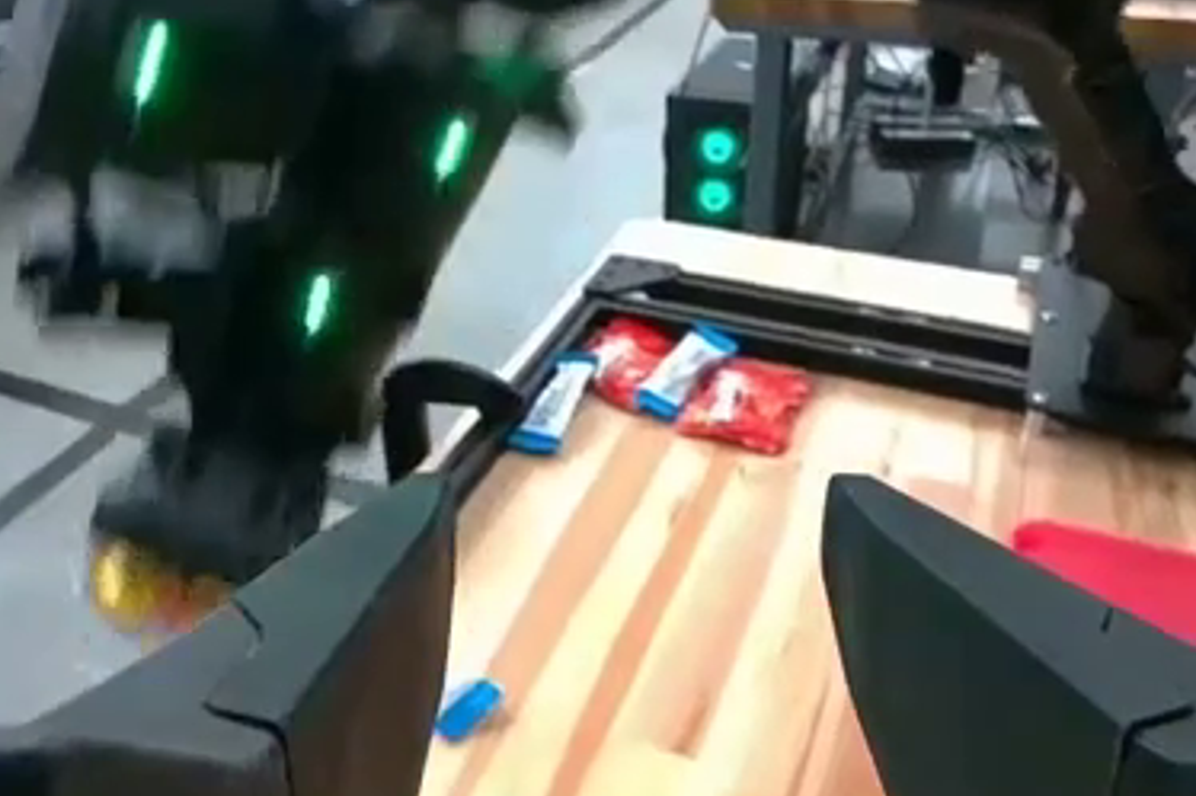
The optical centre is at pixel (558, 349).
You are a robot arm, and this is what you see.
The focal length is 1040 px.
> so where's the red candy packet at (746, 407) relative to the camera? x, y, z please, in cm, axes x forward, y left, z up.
(68.8, -12.6, -4.0)
